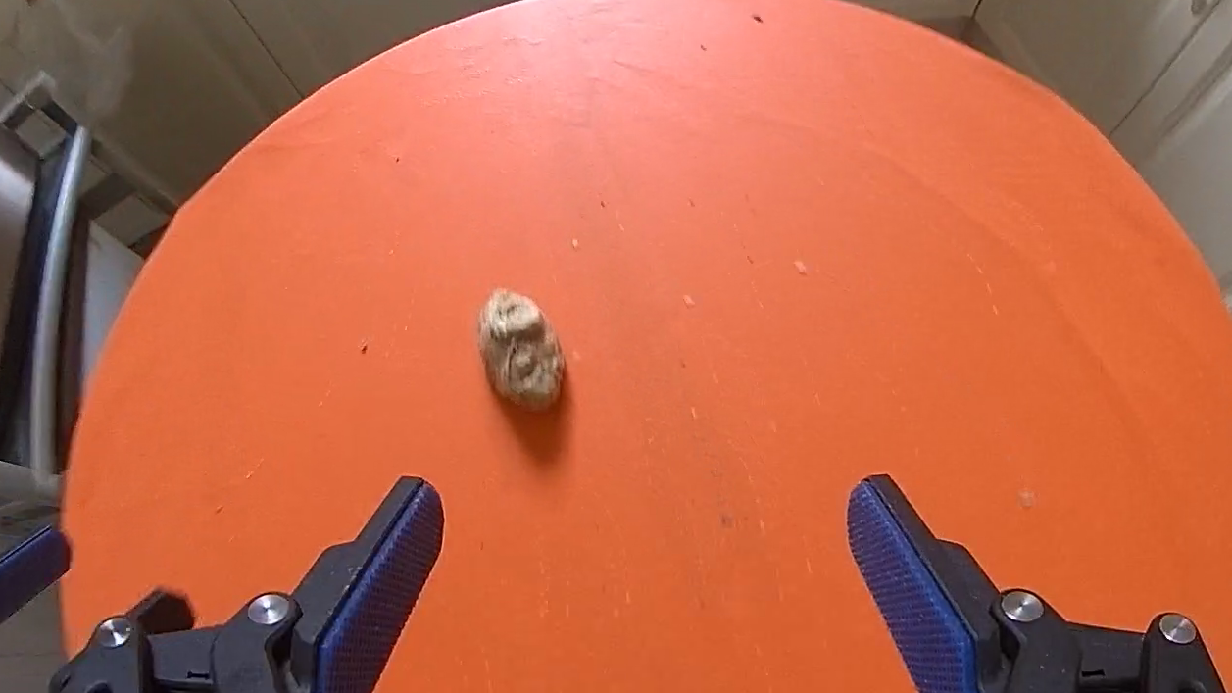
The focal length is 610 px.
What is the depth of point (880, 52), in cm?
22.6
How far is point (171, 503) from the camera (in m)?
0.17
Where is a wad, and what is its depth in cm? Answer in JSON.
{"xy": [522, 351], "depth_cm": 17.2}
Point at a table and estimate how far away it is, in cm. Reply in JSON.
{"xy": [852, 223], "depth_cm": 19.9}
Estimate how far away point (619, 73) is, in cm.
22.8
